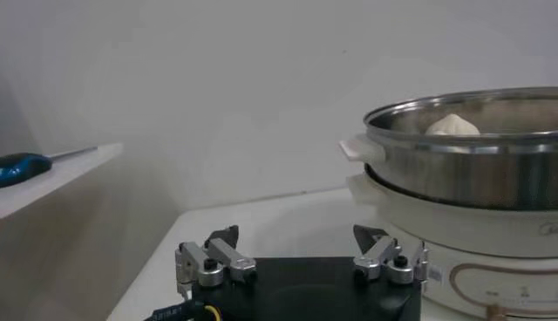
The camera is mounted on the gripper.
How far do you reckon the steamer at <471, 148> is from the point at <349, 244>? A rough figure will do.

289 mm.

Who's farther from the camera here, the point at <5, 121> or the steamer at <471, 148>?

The point at <5, 121>.

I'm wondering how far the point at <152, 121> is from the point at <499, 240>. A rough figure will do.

667 mm.

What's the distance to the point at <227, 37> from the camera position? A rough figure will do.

615 mm.

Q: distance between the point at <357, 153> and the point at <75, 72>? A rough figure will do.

644 mm.

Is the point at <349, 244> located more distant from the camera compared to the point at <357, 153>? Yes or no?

Yes.

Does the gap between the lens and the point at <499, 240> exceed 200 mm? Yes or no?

Yes.

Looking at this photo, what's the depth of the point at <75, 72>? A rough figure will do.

629 mm.

